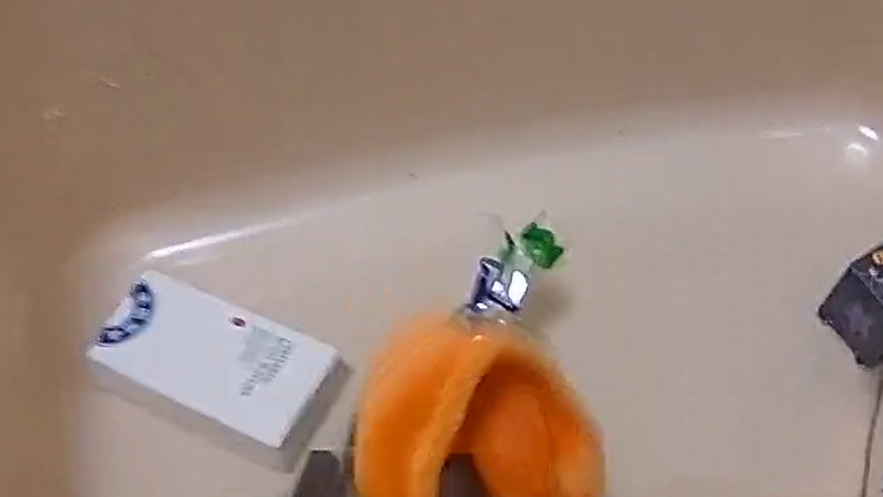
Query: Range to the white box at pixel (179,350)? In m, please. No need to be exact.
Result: 0.23 m
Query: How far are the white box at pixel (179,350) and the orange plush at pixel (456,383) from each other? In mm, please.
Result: 104 mm
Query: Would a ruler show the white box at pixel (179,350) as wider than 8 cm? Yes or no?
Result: no
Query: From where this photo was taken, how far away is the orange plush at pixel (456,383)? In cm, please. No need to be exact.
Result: 15 cm
